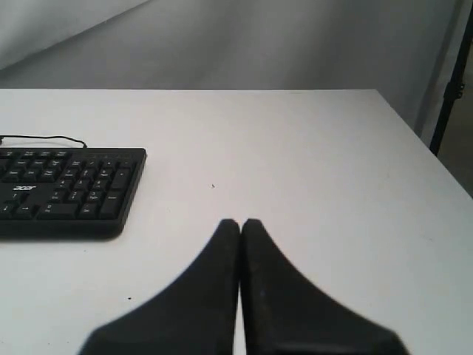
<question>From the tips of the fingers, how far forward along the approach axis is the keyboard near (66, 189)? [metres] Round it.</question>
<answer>0.26 m</answer>
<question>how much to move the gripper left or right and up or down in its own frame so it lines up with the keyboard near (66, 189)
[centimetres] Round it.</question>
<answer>left by 18 cm, down by 9 cm</answer>
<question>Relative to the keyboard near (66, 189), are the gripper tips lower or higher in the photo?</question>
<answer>lower</answer>
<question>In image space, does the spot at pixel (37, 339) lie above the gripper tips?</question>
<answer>no</answer>
